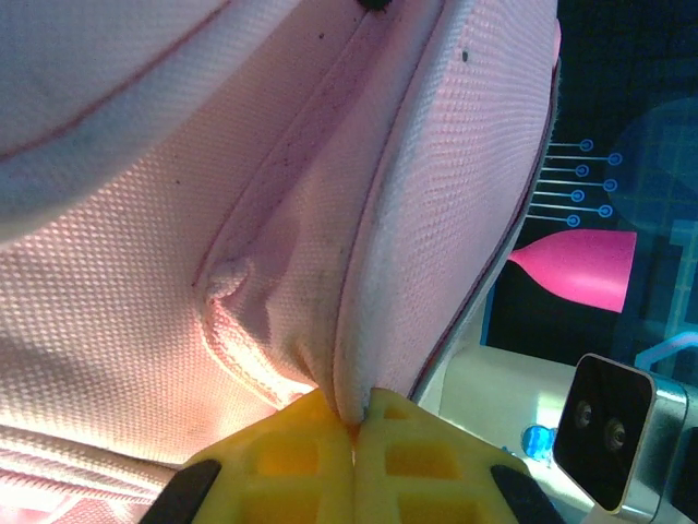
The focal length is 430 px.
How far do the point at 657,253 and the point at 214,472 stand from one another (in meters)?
0.69

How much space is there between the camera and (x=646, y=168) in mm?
581

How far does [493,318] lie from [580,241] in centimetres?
28.4

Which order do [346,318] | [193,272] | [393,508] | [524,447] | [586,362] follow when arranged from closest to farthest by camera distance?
[393,508] < [346,318] < [193,272] < [586,362] < [524,447]

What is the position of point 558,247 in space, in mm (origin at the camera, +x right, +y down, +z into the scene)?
(227, -15, 456)

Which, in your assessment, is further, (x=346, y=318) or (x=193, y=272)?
(x=193, y=272)

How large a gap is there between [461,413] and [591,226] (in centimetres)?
34.0

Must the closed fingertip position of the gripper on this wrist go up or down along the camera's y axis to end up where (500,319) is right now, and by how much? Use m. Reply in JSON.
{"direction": "down", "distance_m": 0.061}

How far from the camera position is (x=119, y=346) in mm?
99

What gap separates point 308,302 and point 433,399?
0.46m

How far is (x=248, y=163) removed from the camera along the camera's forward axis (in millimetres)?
106

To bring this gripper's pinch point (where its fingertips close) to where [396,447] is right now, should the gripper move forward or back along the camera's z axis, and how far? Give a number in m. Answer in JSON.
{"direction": "back", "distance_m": 0.024}

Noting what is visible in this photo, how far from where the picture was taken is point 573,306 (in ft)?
2.10

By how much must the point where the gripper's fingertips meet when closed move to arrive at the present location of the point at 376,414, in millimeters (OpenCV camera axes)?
(4, -6, -13)

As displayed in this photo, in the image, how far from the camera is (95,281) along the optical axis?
0.09 metres

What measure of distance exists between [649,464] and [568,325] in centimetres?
58.9

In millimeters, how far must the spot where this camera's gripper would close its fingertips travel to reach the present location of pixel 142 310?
55

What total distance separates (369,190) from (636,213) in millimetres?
647

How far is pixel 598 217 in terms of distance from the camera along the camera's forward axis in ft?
2.02

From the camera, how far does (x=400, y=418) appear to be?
7.6 cm

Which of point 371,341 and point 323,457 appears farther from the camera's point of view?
point 371,341

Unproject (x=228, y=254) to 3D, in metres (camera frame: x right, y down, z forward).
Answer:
(-0.030, -0.002, 0.106)

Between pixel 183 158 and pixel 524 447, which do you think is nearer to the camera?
pixel 183 158

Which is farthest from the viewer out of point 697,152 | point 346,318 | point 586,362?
point 697,152

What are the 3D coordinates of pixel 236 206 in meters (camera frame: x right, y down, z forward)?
(-0.029, -0.014, 0.108)

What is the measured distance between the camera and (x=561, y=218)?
2.107 feet

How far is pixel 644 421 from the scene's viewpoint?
0.388 ft
